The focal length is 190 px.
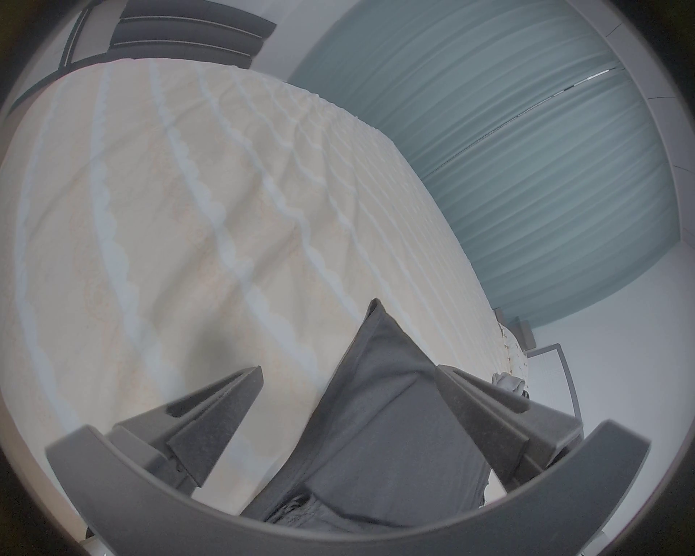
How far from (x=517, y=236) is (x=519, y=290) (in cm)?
50.0

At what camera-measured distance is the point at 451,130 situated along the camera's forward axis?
1.001 meters

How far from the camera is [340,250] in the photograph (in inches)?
8.40

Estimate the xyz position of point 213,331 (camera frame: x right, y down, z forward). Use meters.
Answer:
(-0.083, 0.033, 0.100)

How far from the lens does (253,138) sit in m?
0.185

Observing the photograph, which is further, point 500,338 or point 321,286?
point 500,338

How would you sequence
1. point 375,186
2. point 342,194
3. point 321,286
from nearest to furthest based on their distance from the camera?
point 321,286, point 342,194, point 375,186

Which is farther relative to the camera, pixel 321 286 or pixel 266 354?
pixel 321 286

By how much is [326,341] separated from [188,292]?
11.0cm

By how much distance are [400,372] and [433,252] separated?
40.0 cm

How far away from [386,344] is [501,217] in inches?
60.69

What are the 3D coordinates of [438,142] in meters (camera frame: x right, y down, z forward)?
(0.664, -0.979, 1.092)

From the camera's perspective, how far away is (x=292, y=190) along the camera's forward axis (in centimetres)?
19.7

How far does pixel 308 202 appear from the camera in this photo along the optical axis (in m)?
0.206

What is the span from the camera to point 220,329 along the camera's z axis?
0.103 metres

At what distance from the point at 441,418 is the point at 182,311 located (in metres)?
0.332

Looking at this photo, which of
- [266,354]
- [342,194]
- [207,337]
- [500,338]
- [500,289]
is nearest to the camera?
[207,337]

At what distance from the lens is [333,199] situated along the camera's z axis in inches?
9.64

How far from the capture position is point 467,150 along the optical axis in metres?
1.024

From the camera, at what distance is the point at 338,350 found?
16.0 cm

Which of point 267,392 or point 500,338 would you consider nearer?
point 267,392

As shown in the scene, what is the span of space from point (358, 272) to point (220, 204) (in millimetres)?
158

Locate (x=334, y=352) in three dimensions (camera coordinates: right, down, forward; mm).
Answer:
(-10, 64, 156)
